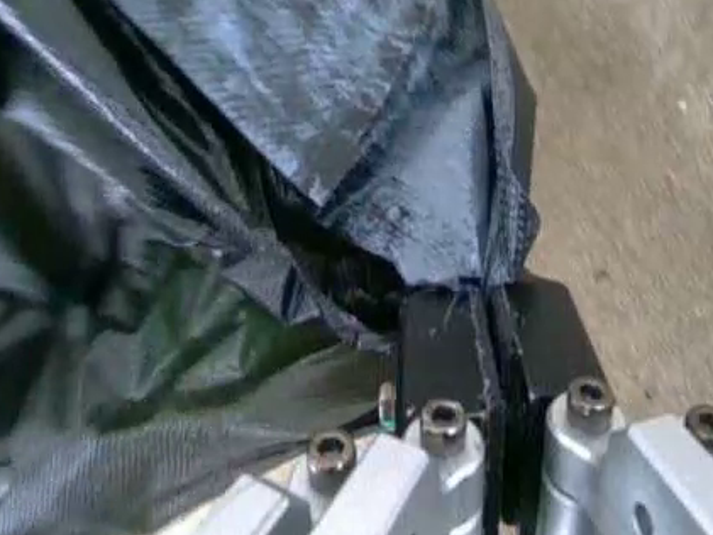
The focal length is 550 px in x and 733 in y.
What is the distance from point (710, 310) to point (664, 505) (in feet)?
0.873

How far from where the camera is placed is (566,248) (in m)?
0.330

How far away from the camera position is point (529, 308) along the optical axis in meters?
0.112

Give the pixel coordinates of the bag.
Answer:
(263, 78)

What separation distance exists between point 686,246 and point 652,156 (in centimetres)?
4.3

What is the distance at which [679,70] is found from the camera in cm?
29.4

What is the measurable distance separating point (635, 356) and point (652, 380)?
1.3 centimetres

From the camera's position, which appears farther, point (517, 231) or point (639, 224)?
point (639, 224)

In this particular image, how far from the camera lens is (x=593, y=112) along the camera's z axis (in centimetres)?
32.2

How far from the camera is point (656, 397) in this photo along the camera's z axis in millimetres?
300

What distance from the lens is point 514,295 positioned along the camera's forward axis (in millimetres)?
116

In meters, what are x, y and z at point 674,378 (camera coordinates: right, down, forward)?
(0.181, 0.047, 0.295)

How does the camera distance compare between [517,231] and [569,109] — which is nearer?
[517,231]

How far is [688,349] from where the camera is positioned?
29.1cm

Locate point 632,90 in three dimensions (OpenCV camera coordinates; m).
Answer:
(0.163, -0.078, 0.309)

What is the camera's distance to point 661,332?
29.9 cm

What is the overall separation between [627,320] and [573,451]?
258mm
